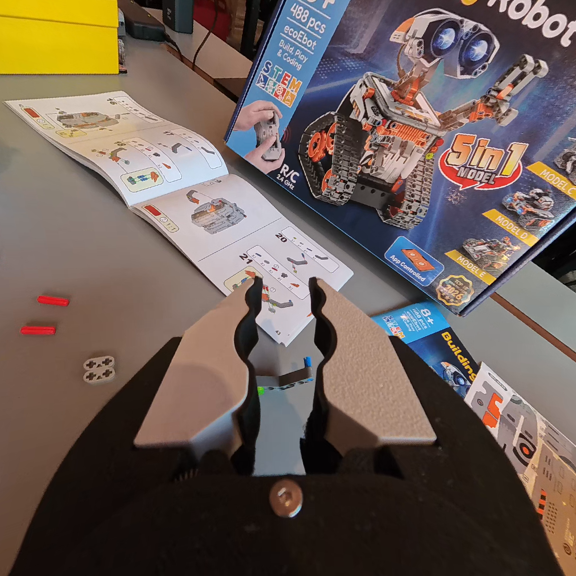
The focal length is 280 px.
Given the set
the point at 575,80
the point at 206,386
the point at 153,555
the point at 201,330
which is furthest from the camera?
the point at 575,80

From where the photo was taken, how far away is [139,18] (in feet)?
1.590

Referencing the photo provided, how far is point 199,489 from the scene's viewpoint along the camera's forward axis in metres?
0.049

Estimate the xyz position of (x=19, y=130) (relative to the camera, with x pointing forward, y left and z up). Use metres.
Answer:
(0.273, 0.251, 0.145)

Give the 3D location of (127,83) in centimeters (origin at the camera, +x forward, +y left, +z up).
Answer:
(39.0, 21.3, 26.8)

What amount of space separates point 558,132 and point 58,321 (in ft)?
1.245

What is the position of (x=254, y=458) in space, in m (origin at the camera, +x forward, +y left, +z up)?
(0.163, 0.020, -0.104)

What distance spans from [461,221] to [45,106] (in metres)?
0.427

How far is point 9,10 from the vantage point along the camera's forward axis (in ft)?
0.944

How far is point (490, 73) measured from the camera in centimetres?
22.6

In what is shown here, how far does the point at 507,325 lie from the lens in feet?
1.074

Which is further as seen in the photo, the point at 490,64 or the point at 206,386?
the point at 490,64

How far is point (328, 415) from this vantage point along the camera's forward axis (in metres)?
0.069

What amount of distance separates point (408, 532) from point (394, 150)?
28.5 centimetres

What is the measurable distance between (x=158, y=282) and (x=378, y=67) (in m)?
0.262

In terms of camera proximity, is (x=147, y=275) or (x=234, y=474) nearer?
(x=234, y=474)

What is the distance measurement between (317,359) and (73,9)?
0.445 meters

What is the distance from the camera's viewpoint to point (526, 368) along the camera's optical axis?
11.47 inches

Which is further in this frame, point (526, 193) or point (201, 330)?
point (526, 193)

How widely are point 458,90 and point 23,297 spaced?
355mm

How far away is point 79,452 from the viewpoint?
60 mm

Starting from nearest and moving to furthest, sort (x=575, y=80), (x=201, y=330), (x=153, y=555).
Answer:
(x=153, y=555) → (x=201, y=330) → (x=575, y=80)

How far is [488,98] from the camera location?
0.230 meters
